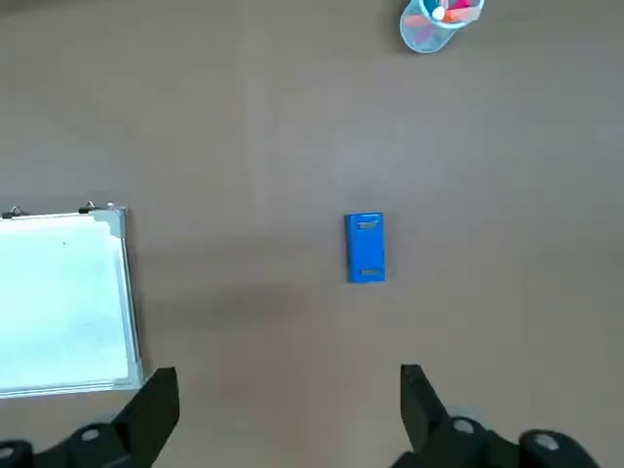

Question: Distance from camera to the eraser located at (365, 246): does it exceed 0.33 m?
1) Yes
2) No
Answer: 1

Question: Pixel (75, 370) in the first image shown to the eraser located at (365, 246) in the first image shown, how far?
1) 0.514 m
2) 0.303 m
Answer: 1

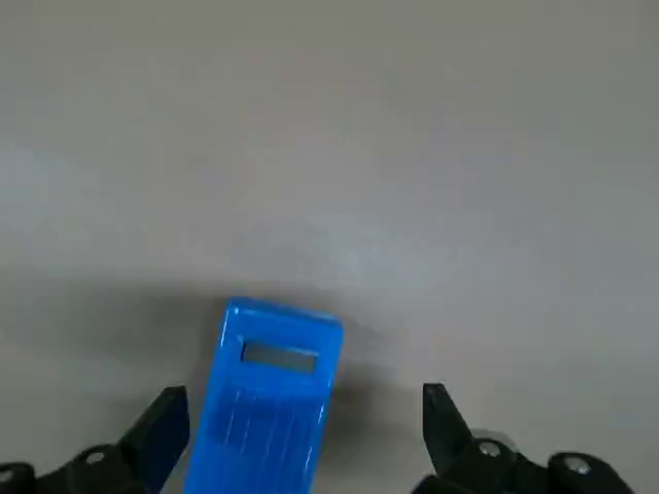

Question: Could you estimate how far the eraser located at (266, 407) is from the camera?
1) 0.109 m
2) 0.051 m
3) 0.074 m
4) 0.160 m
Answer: 4

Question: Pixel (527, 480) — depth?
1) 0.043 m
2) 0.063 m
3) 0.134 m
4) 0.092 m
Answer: 4

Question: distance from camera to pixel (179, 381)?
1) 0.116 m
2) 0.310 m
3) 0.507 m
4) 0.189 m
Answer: 4

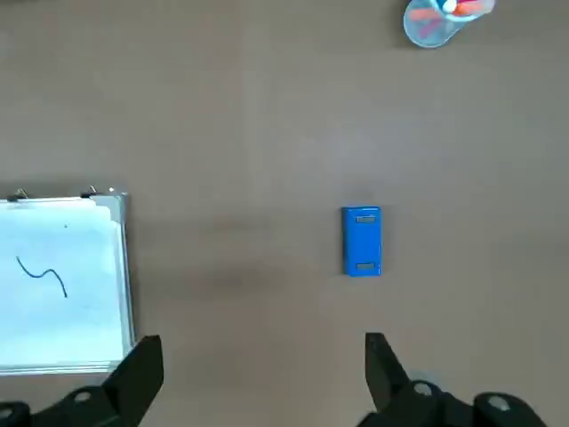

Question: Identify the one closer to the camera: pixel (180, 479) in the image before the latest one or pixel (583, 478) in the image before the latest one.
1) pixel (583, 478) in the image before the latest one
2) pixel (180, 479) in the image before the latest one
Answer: 1

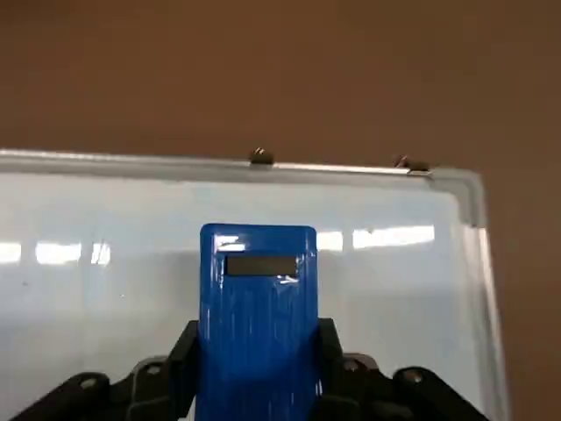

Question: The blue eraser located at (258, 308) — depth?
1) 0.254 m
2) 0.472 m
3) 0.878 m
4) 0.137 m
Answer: 4

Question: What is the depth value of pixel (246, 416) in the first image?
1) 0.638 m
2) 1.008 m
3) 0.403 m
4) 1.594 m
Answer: 1

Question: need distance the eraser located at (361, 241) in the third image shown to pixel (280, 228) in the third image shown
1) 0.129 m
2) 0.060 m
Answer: 1

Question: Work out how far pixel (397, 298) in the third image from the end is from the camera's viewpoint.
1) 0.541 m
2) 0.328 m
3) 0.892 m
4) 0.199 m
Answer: 4

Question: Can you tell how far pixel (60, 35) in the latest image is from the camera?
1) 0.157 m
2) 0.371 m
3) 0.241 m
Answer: 3

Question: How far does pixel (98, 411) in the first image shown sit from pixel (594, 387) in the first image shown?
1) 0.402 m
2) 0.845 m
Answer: 2

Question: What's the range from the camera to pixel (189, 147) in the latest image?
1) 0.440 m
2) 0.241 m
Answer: 2

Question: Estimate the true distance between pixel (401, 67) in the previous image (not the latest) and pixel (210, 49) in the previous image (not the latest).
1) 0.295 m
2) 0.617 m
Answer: 1

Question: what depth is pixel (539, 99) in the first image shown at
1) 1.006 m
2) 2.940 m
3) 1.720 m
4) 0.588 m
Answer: 4

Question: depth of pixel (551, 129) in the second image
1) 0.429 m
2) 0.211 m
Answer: 2

